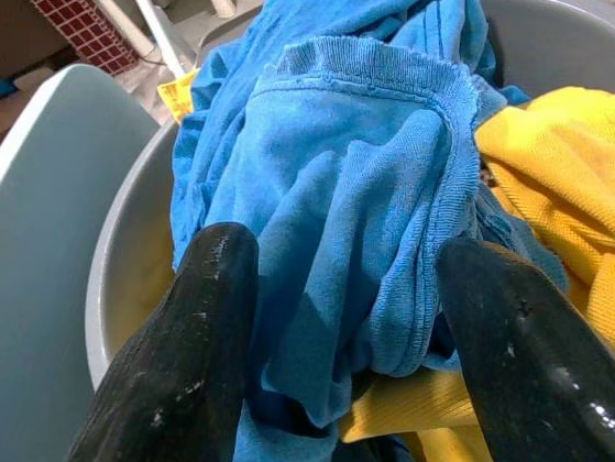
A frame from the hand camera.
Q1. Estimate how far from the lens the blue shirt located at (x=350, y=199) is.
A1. 11.4cm.

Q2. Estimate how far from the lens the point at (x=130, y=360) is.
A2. 6.4cm.

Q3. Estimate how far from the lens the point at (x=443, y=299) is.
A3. 10.5cm.

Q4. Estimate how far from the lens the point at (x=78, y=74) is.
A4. 36.1cm.

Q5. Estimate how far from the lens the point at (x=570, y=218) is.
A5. 13.9cm.

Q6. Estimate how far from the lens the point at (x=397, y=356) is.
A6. 11.1cm.

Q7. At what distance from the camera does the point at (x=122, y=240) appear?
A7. 30.7cm.

